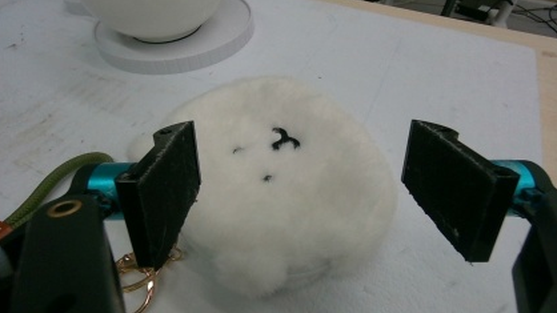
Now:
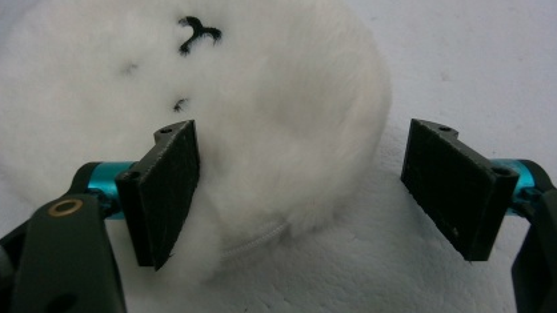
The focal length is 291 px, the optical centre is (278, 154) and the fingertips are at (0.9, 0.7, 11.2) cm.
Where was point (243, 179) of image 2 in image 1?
[308, 233]
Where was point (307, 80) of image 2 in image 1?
[350, 183]
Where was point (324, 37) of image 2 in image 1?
[364, 162]
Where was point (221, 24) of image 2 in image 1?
[301, 138]
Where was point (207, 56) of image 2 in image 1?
[289, 154]
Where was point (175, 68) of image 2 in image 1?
[268, 156]
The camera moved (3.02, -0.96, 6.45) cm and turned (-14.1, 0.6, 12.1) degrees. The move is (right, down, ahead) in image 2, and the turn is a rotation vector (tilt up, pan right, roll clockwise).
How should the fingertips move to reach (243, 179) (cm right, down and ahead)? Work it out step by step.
In image 1: (308, 233)
Lens distortion: small
Corrected for the turn = (308, 233) rotated by (14.1, -0.6, -12.1) degrees = (312, 153)
Shift in x = 312 - 243 = 69 px
Pixels from centre = 312 - 278 = 34 px
Depth = (focal length * move right - pixels from centre * move ahead) / shift = (291 * 3.02 - 34 * 6.45) / 69 = (878.82 - 219.3) / 69 = 659.52 / 69 = 9.6 cm
Right of the camera = (x - centre x) * depth / focal length = (243 - 278) * 9.6 / 291 = -1.2 cm
Down from the camera = (y - centre y) * depth / focal length = (179 - 154) * 9.6 / 291 = 0.8 cm
Offset = (right, down, depth) - fingertips = (-1.2, 0.8, 9.6) - (0.9, 0.7, 11.2) = (-2.1, 0.1, -1.6) cm
Between the fingers? maybe
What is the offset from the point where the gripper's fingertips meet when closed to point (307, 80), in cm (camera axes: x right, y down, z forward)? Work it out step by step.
In image 1: (350, 183)
Lens distortion: small
Corrected for the turn = (350, 183) rotated by (14.1, -0.6, -12.1) degrees = (345, 96)
Shift in x = 345 - 307 = 38 px
Pixels from centre = 345 - 278 = 67 px
Depth = (focal length * move right - pixels from centre * move ahead) / shift = (291 * 3.02 - 67 * 6.45) / 38 = (878.82 - 432.15) / 38 = 446.67 / 38 = 11.8 cm
Right of the camera = (x - centre x) * depth / focal length = (307 - 278) * 11.8 / 291 = 1.2 cm
Down from the camera = (y - centre y) * depth / focal length = (80 - 154) * 11.8 / 291 = -3.0 cm
Offset = (right, down, depth) - fingertips = (1.2, -3.0, 11.8) - (0.9, 0.7, 11.2) = (0.3, -3.7, 0.6) cm
Between the fingers? no
